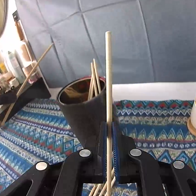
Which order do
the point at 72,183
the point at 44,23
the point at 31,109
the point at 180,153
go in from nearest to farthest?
the point at 72,183, the point at 180,153, the point at 44,23, the point at 31,109

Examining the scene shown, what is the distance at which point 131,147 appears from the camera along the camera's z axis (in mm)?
88

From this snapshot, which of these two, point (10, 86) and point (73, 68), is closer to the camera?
point (73, 68)

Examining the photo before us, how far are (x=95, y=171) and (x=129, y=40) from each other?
43.8cm

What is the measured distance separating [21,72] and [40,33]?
0.34m

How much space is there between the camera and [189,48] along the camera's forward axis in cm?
35.0

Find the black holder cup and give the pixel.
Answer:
(83, 108)

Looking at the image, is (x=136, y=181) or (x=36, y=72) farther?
(x=36, y=72)

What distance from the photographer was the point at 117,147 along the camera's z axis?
0.288 ft

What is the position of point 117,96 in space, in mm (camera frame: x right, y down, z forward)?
(74, -7, 531)

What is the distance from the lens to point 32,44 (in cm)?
63.9

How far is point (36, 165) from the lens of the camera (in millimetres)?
68

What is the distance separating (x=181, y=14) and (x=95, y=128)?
0.39 metres

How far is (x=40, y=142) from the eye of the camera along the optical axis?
16.18 inches

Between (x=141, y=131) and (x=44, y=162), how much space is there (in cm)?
30.8

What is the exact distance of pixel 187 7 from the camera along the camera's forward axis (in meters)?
0.28

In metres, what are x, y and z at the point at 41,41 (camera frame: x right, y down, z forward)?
(-0.279, -0.269, 0.601)

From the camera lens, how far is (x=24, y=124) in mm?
528
